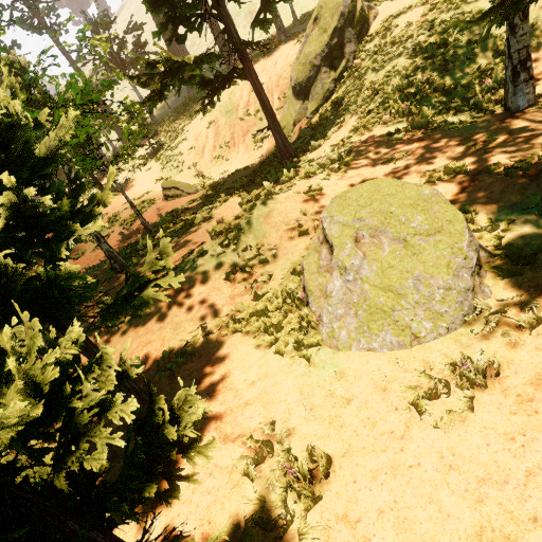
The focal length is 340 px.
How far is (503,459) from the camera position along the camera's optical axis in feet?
8.86

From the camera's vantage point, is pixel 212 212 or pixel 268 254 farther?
pixel 212 212

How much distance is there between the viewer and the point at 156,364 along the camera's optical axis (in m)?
6.34

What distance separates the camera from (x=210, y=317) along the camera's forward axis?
6914 mm

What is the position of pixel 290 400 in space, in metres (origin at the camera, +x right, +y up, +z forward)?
(0.25, -1.68, 4.22)

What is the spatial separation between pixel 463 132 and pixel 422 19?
24.3 feet

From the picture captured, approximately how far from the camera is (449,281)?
168 inches

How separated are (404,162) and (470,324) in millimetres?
6078

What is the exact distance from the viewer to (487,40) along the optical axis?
1143 cm

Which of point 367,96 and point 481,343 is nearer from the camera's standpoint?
point 481,343

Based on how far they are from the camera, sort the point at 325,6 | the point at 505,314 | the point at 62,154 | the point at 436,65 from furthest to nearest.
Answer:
the point at 325,6 > the point at 436,65 > the point at 505,314 > the point at 62,154

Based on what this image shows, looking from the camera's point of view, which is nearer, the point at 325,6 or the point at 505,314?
the point at 505,314

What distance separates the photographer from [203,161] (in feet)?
72.6

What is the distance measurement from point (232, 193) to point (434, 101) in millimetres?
7838

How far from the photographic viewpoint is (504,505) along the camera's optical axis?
7.99 ft

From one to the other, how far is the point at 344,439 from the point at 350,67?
54.4ft

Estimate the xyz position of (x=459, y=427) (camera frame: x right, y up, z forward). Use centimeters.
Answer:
(181, -150, 308)

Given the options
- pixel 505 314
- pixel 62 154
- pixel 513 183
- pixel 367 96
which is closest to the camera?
pixel 62 154

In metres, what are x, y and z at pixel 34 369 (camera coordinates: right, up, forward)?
(-1.20, -0.51, 1.73)

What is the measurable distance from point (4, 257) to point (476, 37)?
14645 mm

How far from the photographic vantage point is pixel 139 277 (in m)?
4.92

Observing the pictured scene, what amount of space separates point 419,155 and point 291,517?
8777 millimetres

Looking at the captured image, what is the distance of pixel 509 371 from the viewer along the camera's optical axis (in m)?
3.35
